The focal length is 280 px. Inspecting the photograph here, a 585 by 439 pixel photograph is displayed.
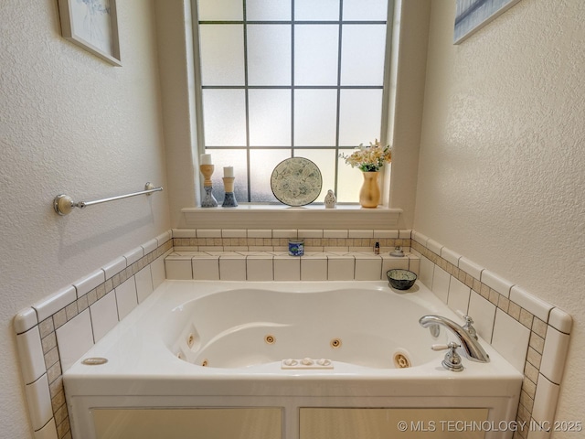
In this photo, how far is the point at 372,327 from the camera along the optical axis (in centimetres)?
152

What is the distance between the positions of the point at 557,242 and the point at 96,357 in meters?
1.41

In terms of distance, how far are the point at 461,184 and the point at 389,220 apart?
519 mm

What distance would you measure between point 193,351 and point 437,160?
1.48m

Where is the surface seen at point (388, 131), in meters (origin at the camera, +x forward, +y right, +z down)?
(1.70, 0.57, -0.52)

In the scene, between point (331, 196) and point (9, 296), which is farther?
point (331, 196)

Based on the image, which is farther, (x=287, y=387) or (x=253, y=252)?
(x=253, y=252)

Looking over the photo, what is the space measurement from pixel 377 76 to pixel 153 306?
1.77 metres

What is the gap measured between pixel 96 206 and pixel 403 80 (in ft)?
5.07

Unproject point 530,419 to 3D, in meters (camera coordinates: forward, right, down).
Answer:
(0.82, 0.69, 0.58)

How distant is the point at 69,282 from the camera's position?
2.93 feet

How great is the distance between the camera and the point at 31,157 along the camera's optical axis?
76 cm

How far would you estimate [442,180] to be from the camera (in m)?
1.32

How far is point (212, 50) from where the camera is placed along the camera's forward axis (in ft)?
5.63

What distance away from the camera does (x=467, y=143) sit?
112cm

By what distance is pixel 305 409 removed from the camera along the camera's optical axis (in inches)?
35.2

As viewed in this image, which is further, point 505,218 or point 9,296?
point 505,218

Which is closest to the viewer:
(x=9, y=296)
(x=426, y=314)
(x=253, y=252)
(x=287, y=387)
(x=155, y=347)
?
(x=9, y=296)

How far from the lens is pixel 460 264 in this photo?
1.17m

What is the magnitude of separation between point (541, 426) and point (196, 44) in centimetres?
220

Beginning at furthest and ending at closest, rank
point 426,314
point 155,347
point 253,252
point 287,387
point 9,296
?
point 253,252, point 426,314, point 155,347, point 287,387, point 9,296

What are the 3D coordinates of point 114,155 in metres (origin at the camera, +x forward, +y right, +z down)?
(1.12, -0.70, -0.25)

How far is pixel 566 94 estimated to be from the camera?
72 cm
